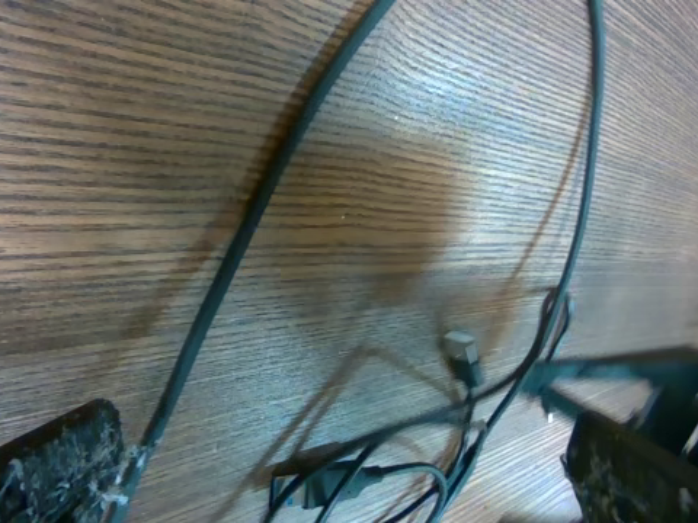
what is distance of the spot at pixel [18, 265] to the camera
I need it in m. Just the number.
0.094
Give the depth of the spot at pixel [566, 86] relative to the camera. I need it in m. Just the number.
0.183
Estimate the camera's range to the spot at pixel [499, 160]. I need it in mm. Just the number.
175
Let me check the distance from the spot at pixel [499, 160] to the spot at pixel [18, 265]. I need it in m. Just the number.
0.152
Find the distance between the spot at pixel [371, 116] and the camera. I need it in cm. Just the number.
13.2
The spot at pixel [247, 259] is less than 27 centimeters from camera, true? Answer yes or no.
Yes
